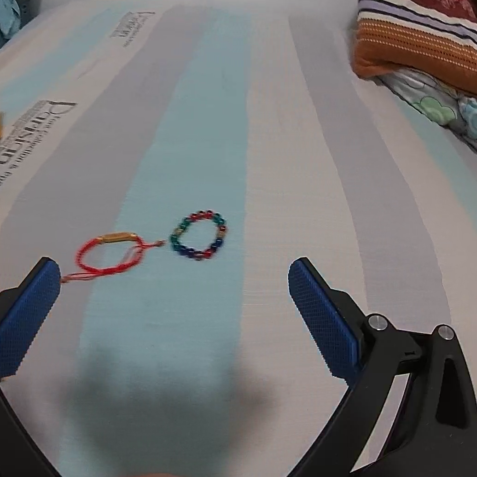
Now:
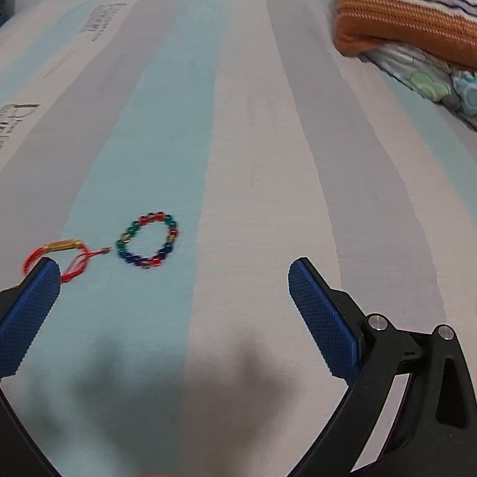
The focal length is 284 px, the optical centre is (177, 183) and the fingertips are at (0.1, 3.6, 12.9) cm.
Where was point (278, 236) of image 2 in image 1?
[313, 238]
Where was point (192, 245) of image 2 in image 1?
[240, 241]
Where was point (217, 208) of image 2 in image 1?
[259, 210]
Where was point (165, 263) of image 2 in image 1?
[216, 256]
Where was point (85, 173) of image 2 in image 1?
[133, 172]
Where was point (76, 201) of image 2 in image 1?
[127, 197]
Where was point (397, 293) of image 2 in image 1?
[407, 293]
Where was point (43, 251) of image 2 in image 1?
[97, 242]
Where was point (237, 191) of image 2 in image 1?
[275, 196]
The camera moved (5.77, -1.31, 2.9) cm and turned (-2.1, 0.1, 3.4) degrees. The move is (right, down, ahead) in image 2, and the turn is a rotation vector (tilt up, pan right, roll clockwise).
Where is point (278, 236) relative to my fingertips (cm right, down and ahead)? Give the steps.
Match in image 1: (313, 238)
Lens distortion: too large to triangulate
Estimated depth ~ 28.6 cm
Right of the camera ~ 10.7 cm
Down from the camera ~ 5.7 cm
Offset = (right, down, depth) - fingertips = (10.7, 5.7, 28.6) - (0.1, 3.6, 12.9) = (10.6, 2.1, 15.7) cm
Between the fingers? no
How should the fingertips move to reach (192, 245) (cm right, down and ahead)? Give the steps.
Match in image 1: (240, 241)
Lens distortion: small
Without the rotation = (240, 241) rotated by (2.1, -0.1, -3.4) degrees = (242, 226)
Disparity in x = 242 - 192 = 50 px
Pixels from centre = 242 - 177 = 65 px
Depth = (focal length * move right - pixels from centre * move ahead) / disparity = (284 * 5.77 - 65 * 2.9) / 50 = (1638.68 - 188.5) / 50 = 1450.18 / 50 = 29.0 cm
Right of the camera ~ 1.6 cm
Down from the camera ~ 6.5 cm
Offset = (right, down, depth) - fingertips = (1.6, 6.5, 29.0) - (0.1, 3.6, 12.9) = (1.5, 2.9, 16.1) cm
Between the fingers? no
